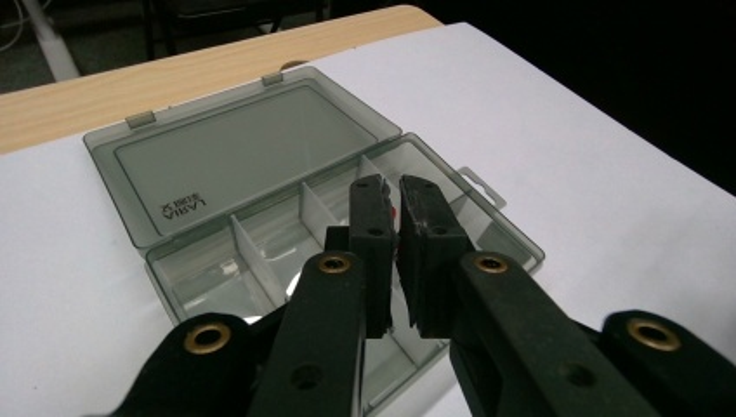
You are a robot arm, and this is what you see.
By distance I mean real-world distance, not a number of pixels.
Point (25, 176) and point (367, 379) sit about 26.3 cm from each other.
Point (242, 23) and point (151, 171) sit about 77.1 cm from each other.
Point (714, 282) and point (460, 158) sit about 22.5 cm from each other.
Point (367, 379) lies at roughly 21.2 cm from the camera.
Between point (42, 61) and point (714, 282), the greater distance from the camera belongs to point (42, 61).
